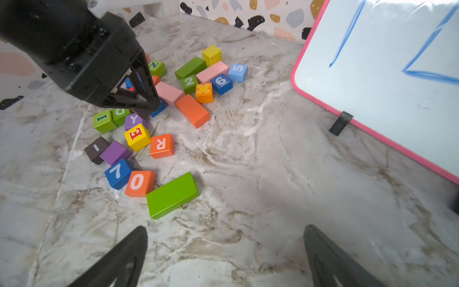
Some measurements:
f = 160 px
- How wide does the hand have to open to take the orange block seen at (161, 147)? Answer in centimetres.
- 3.4 centimetres
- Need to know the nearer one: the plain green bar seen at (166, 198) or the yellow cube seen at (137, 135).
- the plain green bar
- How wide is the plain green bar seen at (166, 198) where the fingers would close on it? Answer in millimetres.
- 31 millimetres
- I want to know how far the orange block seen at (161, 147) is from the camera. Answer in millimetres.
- 234 millimetres
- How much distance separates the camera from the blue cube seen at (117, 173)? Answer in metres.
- 0.220 metres
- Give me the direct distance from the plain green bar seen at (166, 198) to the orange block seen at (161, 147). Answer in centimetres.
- 7.1 centimetres
